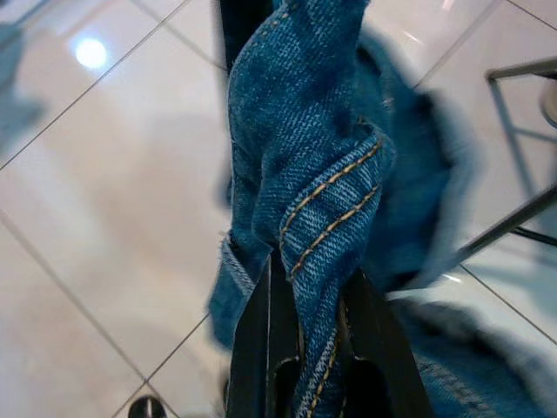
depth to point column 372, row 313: 73 millimetres.
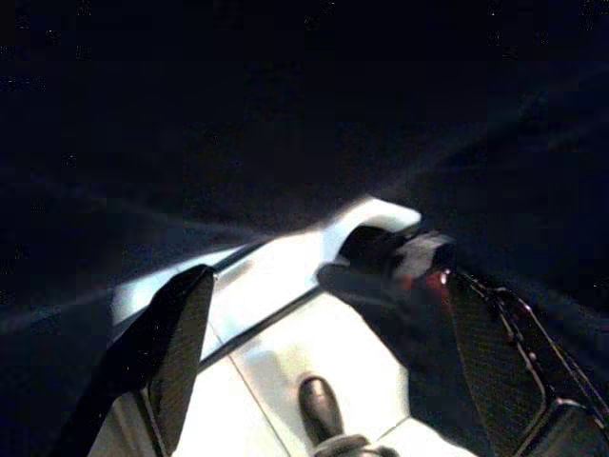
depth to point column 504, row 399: 79 millimetres.
